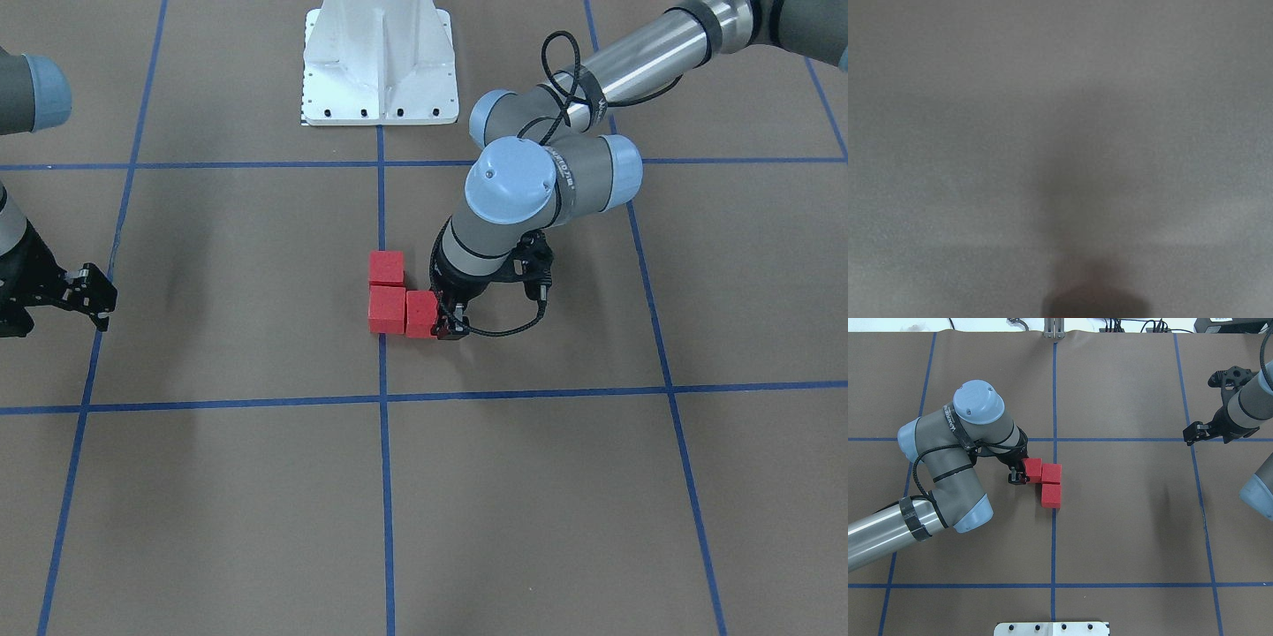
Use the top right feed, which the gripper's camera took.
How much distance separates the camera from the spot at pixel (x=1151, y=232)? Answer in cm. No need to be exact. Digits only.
18

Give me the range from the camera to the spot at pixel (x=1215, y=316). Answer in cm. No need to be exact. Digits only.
18

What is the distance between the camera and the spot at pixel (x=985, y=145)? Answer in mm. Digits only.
171

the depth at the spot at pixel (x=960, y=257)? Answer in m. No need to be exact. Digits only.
0.18

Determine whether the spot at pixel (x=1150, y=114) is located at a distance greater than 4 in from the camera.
yes

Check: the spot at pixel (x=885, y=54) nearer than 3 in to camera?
no

